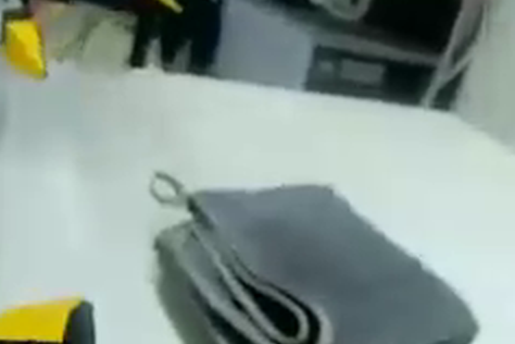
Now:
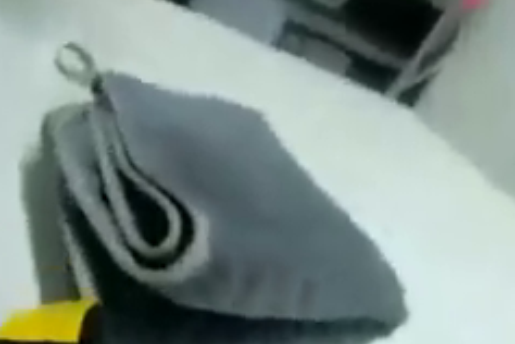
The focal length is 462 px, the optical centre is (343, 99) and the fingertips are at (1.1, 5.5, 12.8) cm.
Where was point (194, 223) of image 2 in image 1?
[316, 315]
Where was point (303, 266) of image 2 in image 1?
[394, 318]
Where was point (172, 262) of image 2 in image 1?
out of view
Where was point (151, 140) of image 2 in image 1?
[251, 242]
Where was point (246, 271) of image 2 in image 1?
[359, 333]
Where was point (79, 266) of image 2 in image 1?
out of view
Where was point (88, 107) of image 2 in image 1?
[191, 226]
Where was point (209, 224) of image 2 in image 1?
[327, 311]
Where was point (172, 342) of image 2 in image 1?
out of view
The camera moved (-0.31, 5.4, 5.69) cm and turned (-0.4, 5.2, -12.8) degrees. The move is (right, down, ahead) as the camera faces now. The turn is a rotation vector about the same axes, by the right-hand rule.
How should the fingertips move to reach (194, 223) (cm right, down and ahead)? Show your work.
In image 1: (316, 315)
Lens distortion: too large to triangulate
Depth by eye: about 14.6 cm
Right of the camera: about -5.0 cm
Down from the camera: about 4.1 cm
Offset = (right, down, depth) - fingertips = (-5.0, 4.1, 14.6) - (1.1, 5.5, 12.8) = (-6.1, -1.4, 1.8) cm
Between the fingers? no
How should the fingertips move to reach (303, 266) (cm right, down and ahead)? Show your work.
In image 1: (394, 318)
Lens distortion: too large to triangulate
Depth by eye: about 18.8 cm
Right of the camera: about -1.7 cm
Down from the camera: about 7.1 cm
Offset = (right, down, depth) - fingertips = (-1.7, 7.1, 18.8) - (1.1, 5.5, 12.8) = (-2.8, 1.6, 6.0) cm
Between the fingers? no
